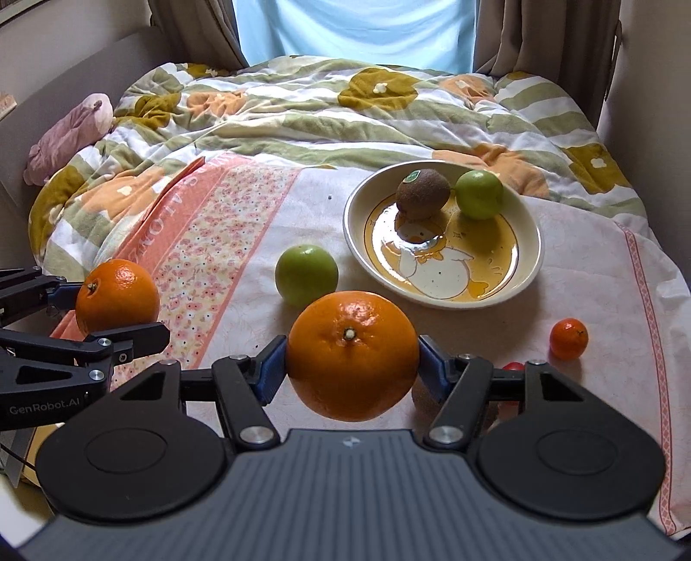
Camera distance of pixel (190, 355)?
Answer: About 255 mm
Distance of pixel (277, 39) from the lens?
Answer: About 1290 mm
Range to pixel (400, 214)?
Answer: About 339 mm
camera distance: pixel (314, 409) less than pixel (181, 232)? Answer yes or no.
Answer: Yes
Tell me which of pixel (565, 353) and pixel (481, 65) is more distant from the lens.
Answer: Pixel (481, 65)
